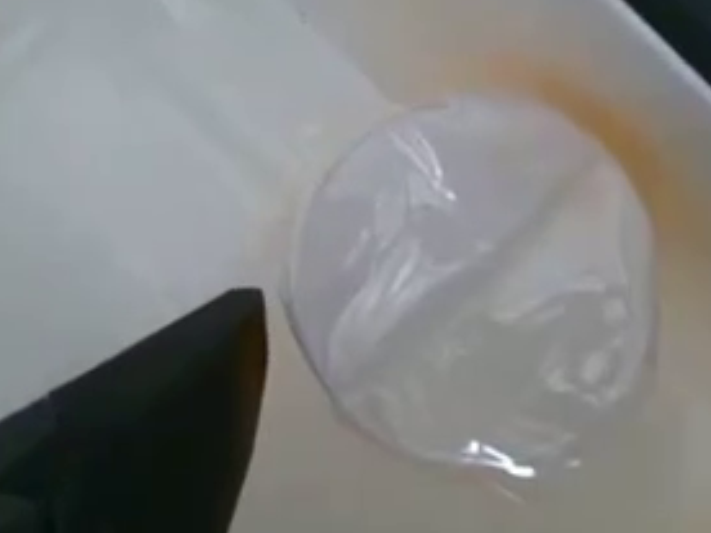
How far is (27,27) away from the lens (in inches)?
6.54

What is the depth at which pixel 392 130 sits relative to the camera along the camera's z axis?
101 millimetres

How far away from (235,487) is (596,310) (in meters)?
0.047

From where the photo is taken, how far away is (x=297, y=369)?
166 mm

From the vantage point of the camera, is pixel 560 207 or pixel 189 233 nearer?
pixel 560 207

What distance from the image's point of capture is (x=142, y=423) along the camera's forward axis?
0.077 metres

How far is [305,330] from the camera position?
0.100 m

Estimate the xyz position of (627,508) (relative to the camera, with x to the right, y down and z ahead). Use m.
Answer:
(0.055, 0.049, 0.169)

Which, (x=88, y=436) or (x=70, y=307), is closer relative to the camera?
(x=88, y=436)

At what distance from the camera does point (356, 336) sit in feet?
0.325

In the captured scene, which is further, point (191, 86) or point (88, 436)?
point (191, 86)

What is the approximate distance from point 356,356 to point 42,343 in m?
0.087

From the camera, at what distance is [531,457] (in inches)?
3.92

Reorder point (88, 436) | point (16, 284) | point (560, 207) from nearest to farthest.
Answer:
point (88, 436) → point (560, 207) → point (16, 284)

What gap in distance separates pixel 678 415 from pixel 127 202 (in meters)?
0.119

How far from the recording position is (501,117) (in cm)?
10.1

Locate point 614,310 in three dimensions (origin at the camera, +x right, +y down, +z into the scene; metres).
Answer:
(0.032, 0.005, 0.100)

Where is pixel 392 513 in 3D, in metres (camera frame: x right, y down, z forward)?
(0.008, 0.047, 0.166)

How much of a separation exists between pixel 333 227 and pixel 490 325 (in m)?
0.022

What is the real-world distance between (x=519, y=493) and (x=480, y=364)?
0.078 m

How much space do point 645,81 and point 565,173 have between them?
1.5 cm

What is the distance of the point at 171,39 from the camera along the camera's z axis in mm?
168

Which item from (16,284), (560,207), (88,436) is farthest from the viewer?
(16,284)
